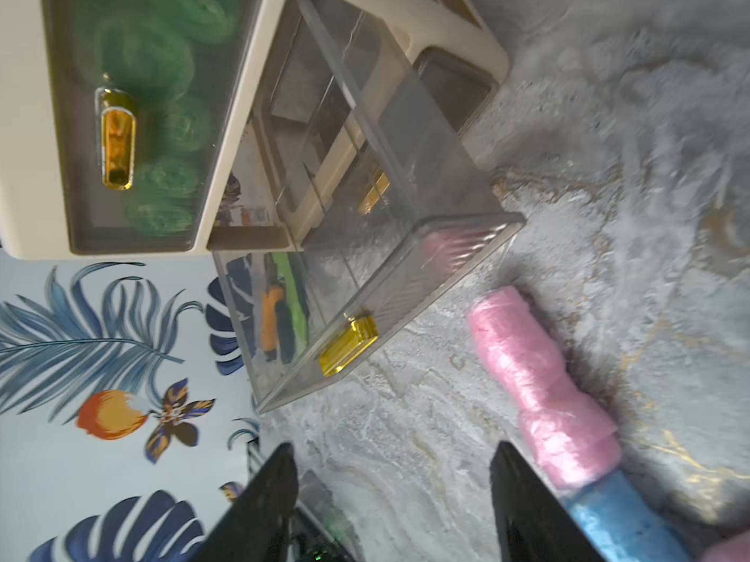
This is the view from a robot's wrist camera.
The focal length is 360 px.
the pink roll near 538,380 horizontal side vs hand - Right.
fingertip plane to the pink roll near 538,380 - 0.088 meters.
